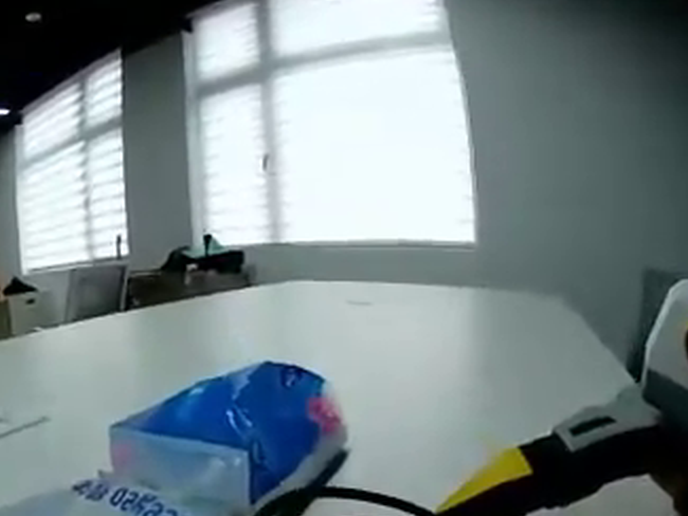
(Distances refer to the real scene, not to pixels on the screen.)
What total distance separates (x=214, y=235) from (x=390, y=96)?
4.522 feet

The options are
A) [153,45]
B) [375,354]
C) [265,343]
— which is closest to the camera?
[375,354]

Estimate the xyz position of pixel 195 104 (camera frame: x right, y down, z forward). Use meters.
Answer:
(-0.941, -1.096, 2.841)

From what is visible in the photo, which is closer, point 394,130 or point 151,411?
point 151,411

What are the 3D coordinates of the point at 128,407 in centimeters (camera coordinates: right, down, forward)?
(-21.4, 14.3, 38.9)

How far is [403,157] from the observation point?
2.351 meters

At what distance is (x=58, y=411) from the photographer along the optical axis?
36.9cm

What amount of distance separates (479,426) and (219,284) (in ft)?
7.222

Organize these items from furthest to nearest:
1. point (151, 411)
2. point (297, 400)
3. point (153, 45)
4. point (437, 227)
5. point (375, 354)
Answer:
point (153, 45)
point (437, 227)
point (375, 354)
point (297, 400)
point (151, 411)

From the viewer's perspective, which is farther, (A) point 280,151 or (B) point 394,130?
(A) point 280,151

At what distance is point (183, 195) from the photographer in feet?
9.234

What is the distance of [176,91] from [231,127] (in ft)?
1.856

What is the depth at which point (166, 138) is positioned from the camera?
9.440 feet

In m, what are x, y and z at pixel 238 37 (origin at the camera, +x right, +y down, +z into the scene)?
(-0.617, -1.549, 2.742)

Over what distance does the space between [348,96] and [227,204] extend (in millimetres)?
1004

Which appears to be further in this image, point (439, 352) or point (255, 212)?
point (255, 212)

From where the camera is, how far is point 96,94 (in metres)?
3.236

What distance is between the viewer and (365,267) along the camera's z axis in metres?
2.366

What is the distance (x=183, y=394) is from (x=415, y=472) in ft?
0.529

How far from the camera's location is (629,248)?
1855 mm

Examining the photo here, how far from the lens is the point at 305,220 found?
255.4 cm

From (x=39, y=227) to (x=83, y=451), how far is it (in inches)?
164.59

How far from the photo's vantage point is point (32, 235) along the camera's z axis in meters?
3.556
